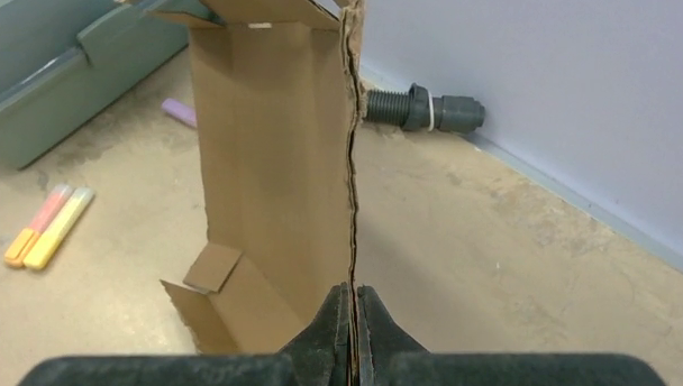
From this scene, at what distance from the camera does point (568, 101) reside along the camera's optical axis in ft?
1.956

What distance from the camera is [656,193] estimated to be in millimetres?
587

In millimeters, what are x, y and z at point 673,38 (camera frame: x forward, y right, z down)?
(471, 333, -155)

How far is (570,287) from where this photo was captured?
0.573 metres

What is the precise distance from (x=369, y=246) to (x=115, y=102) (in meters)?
0.454

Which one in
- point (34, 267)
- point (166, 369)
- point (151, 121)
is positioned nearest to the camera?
point (166, 369)

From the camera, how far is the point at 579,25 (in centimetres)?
53.1

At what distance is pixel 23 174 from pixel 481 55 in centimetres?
64.2

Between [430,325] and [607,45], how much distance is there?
0.368 m

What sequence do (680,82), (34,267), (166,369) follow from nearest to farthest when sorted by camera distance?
(166,369)
(680,82)
(34,267)

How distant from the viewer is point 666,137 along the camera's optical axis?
21.11 inches

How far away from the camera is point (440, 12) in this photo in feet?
2.135

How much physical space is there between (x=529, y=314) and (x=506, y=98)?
0.292 m

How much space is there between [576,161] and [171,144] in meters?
0.563

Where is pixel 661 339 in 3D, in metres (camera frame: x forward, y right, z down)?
(0.535, 0.363, 0.167)

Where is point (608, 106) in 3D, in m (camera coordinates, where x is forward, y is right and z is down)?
(0.565, 0.318, -0.104)

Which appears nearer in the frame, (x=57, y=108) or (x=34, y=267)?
(x=34, y=267)

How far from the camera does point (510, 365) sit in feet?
0.114

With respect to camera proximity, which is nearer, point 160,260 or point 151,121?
point 160,260

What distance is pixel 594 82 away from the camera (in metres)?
0.558

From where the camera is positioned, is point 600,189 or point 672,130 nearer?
point 672,130

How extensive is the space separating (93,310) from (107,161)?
222 millimetres

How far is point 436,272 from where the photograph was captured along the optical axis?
0.586 m
